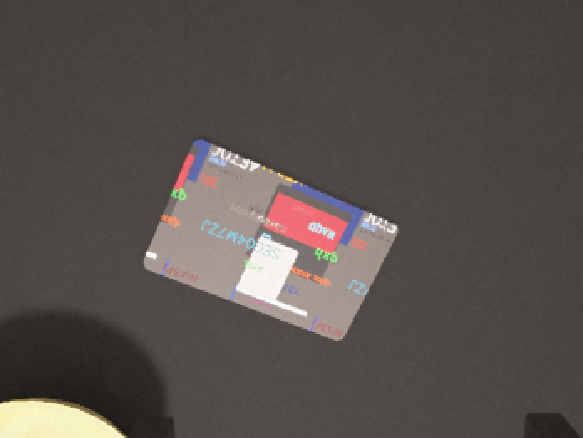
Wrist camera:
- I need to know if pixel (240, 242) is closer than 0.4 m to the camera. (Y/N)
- Y.
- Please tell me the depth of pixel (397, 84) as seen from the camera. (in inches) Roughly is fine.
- 8 in.
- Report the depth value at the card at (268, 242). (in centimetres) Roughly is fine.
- 21 cm.
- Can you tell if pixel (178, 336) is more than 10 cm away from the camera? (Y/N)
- Y.
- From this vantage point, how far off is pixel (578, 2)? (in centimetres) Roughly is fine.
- 20 cm.
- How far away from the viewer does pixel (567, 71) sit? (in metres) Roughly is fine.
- 0.21 m.
